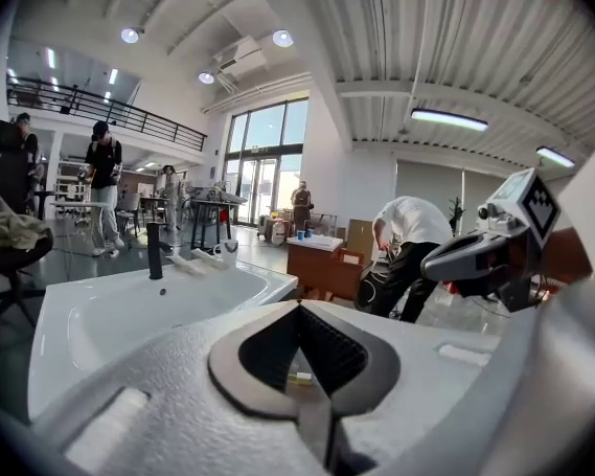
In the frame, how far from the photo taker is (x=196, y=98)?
4.272m

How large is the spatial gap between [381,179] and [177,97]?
7427 mm

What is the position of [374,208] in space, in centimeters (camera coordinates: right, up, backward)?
(176.5, 64.9, -333.4)

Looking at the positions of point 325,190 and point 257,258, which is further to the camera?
point 325,190

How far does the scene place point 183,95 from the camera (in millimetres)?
3809

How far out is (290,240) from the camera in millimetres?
1407

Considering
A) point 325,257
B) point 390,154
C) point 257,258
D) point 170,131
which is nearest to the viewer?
point 325,257

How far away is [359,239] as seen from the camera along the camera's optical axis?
3539mm

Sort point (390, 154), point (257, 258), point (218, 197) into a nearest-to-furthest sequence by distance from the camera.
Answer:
point (218, 197) < point (257, 258) < point (390, 154)

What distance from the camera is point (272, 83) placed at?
11.411ft

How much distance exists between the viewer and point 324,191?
3724 millimetres

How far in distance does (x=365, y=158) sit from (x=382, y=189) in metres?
0.846

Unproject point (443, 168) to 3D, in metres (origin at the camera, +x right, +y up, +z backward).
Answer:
(3.422, 1.537, -2.657)

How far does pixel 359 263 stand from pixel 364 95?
2.153 metres

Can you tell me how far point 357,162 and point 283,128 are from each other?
267.3cm

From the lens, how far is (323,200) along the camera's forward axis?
376.0cm

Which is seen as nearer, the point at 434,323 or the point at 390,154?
the point at 434,323

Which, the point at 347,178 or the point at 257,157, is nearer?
the point at 347,178

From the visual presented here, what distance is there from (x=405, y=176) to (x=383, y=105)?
1.831m

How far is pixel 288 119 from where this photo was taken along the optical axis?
4.204 meters

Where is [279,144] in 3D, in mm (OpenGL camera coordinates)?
(-569, 2891, -4417)

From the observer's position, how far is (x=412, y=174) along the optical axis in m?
2.973

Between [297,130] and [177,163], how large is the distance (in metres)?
5.235
